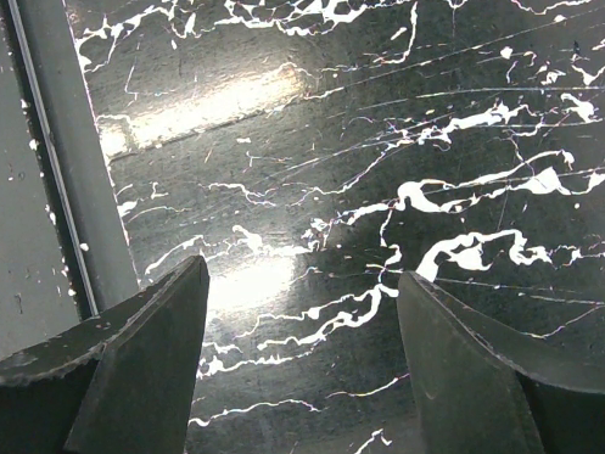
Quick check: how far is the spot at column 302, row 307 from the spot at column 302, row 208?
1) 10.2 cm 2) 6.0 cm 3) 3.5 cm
2)

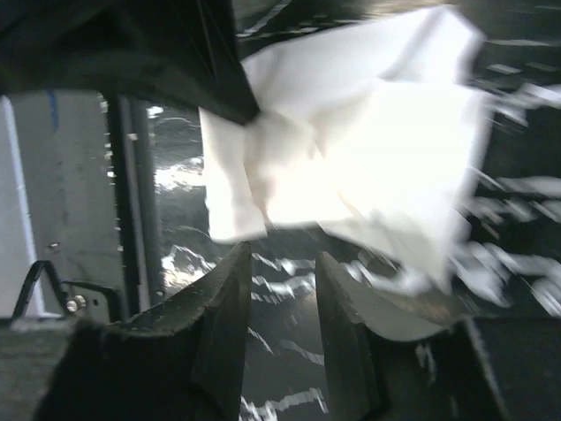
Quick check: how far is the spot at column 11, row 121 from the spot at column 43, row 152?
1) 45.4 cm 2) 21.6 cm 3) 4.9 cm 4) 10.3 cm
3)

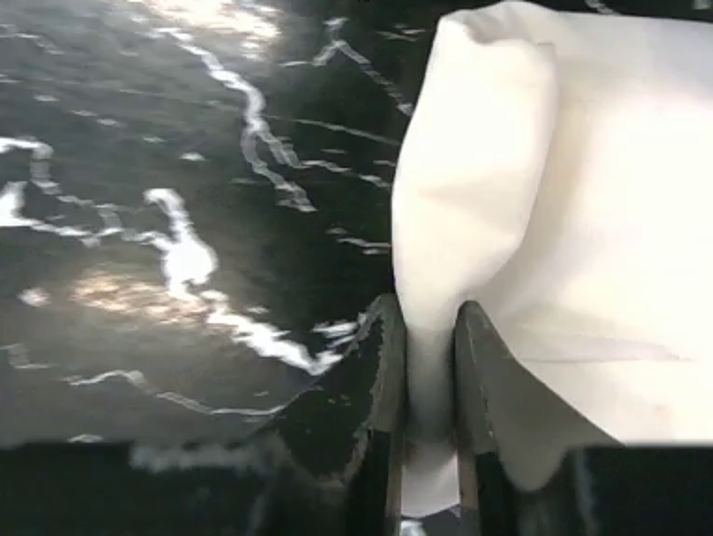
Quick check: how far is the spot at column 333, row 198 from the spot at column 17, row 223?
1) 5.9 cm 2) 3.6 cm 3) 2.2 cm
1)

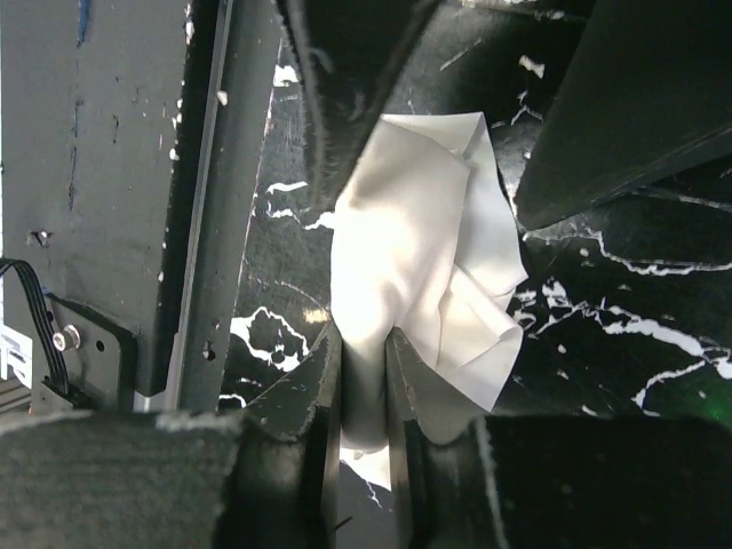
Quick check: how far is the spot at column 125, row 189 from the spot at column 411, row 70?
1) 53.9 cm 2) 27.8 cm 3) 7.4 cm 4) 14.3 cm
4)

